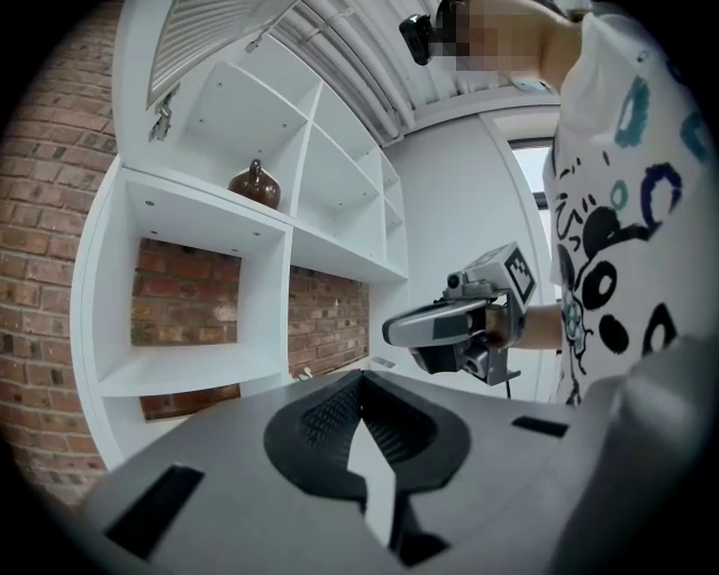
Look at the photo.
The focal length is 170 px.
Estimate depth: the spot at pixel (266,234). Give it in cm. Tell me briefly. The spot at pixel (266,234) has a depth from the camera of 28.1 centimeters.
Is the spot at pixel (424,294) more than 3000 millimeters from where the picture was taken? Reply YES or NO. NO
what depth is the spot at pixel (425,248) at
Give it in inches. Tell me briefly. The distance from the camera to the spot at pixel (425,248) is 46.1 inches.
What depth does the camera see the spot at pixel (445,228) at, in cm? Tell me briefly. In camera coordinates, the spot at pixel (445,228) has a depth of 109.6 centimeters.
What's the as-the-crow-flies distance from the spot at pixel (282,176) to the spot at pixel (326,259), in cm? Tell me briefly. From the spot at pixel (282,176) to the spot at pixel (326,259) it is 26.7 centimeters.
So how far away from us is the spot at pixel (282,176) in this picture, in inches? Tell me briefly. The z-distance from the camera to the spot at pixel (282,176) is 13.1 inches.
